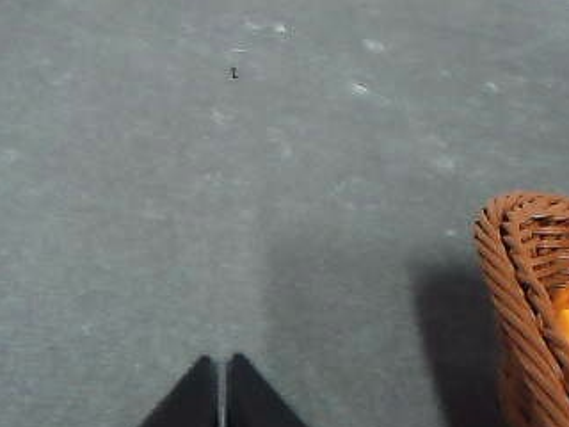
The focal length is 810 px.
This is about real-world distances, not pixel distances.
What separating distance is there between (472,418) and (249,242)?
0.378 ft

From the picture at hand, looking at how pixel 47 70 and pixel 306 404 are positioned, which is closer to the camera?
pixel 306 404

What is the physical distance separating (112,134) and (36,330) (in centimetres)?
13.8

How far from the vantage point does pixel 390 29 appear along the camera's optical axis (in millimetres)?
597

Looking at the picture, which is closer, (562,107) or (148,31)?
(148,31)

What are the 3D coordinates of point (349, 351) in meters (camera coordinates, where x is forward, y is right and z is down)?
(0.313, 0.025, 0.053)

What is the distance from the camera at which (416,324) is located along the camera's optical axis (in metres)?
0.34

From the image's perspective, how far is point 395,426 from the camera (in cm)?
28.9

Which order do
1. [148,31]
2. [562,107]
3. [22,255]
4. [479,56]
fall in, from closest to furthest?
[22,255]
[148,31]
[562,107]
[479,56]

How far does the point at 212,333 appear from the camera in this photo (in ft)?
1.00

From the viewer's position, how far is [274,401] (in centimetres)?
11.2

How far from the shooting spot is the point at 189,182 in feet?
1.24

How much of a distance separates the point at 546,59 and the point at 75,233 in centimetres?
42.4

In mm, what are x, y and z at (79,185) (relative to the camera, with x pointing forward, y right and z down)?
(356, -92, -12)

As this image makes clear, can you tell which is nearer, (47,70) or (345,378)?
(345,378)

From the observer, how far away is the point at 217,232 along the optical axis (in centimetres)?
35.3

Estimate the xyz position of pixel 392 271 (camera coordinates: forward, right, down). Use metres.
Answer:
(0.360, 0.047, 0.025)

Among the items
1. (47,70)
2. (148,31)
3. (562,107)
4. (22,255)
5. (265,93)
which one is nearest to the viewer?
(22,255)

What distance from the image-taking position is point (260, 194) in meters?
0.39

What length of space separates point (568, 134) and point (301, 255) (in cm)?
24.5

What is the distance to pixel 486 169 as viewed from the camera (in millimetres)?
458

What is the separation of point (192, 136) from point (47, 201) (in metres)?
0.10

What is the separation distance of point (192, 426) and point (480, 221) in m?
0.21
